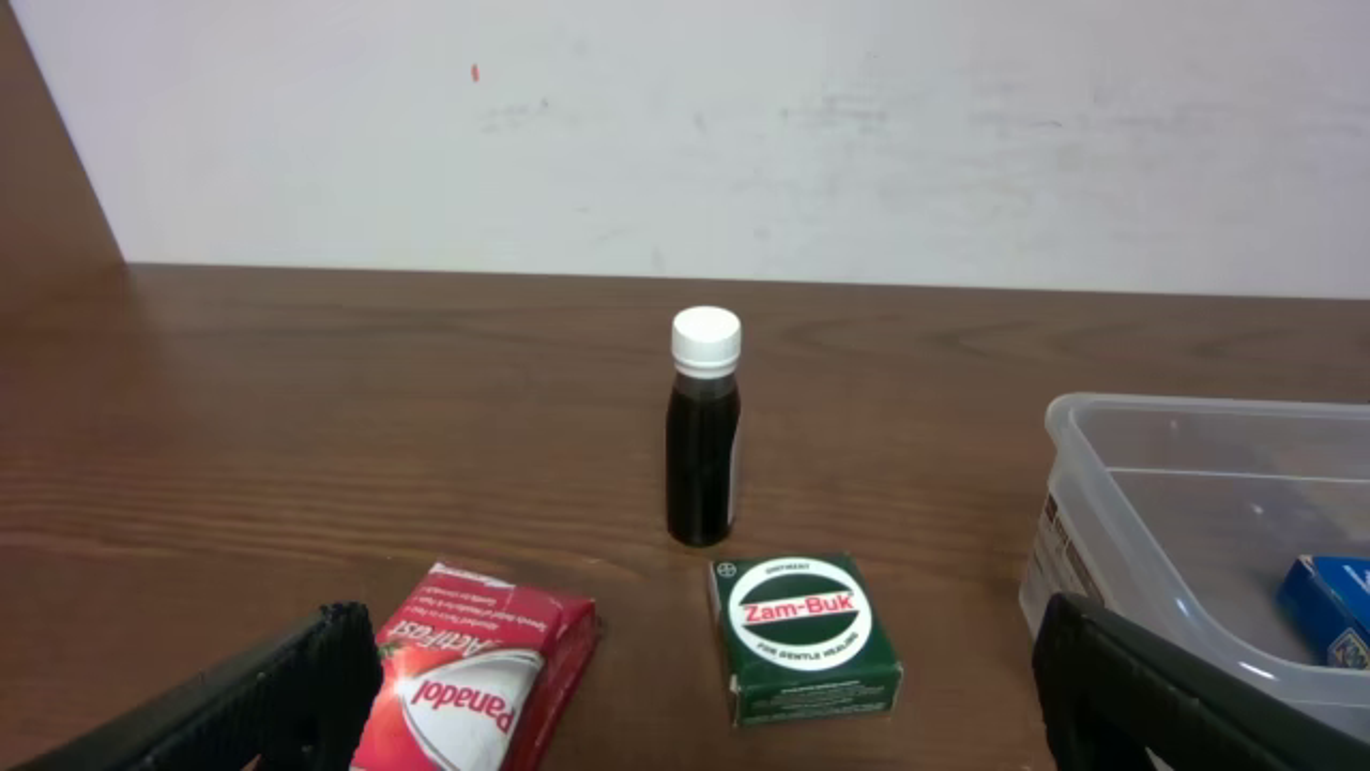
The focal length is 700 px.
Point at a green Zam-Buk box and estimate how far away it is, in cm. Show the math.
Pixel: (810, 660)
Endpoints: (721, 644), (881, 628)
Span in pixels = √((881 − 721)² + (644 − 628)²) = 161 px
Physical span ≈ 6.3 cm
Distance = focal length × physical span ÷ span in pixels = 700 × 6.3 ÷ 161 = 27.4 cm
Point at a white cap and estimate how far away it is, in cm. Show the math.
Pixel: (707, 330)
Endpoints: (706, 307), (706, 378)
Span in pixels = 378 − 307 = 71 px
Physical span ≈ 3.1 cm
Distance = focal length × physical span ÷ span in pixels = 700 × 3.1 ÷ 71 = 30.6 cm
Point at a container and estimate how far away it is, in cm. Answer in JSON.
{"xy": [1206, 489], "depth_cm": 28.4}
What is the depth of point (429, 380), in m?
0.477
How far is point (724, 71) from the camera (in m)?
0.530
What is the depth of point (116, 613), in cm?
30.4
